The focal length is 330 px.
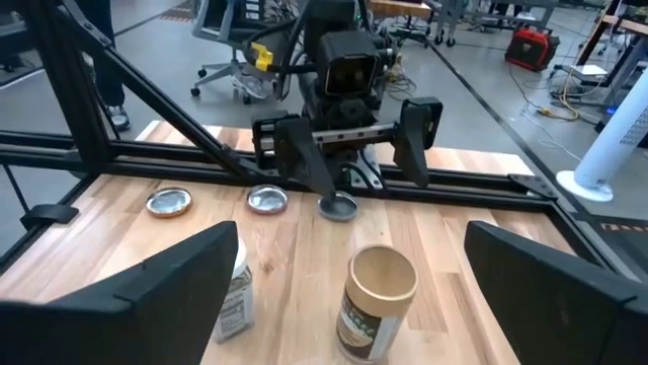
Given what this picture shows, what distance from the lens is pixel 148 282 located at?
0.214 feet

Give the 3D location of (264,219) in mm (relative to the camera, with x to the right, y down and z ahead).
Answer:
(-81, 55, 469)

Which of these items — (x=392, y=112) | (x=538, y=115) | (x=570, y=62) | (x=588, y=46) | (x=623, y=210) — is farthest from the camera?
(x=570, y=62)

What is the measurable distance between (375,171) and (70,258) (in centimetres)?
40.0

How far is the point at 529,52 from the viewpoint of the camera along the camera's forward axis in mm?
3668

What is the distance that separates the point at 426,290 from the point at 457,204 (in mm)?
190

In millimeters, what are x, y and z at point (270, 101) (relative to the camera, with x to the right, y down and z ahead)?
(-392, -606, 2540)

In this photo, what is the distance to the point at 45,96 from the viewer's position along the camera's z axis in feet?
7.352

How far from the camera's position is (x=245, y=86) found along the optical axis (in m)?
2.428

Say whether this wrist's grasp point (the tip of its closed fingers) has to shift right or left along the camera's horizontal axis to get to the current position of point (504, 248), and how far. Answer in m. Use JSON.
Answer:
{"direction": "right", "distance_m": 0.038}

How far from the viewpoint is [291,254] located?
1.381ft

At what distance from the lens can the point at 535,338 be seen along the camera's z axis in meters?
0.077

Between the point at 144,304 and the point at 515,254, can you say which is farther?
the point at 515,254

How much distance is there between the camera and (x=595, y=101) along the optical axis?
3.051 meters

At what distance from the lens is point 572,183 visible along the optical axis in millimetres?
1920

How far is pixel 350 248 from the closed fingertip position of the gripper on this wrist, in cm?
34.0

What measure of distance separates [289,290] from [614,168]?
7.081ft

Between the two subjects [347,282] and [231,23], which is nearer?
[347,282]

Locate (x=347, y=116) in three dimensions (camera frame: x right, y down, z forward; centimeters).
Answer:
(2.4, -5.9, 30.3)

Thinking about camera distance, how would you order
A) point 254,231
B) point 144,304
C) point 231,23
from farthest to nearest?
point 231,23
point 254,231
point 144,304

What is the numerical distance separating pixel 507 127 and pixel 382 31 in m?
2.612

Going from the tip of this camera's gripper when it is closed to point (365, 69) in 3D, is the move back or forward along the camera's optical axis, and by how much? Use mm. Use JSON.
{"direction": "forward", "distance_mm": 177}

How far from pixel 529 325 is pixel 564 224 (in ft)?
1.755

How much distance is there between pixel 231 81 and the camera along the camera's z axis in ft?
9.029

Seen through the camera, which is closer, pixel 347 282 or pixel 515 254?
pixel 515 254

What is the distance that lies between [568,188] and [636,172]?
64.3 cm

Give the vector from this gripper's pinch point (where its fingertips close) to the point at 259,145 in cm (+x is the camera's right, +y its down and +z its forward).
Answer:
(-6.6, -5.0, 18.4)
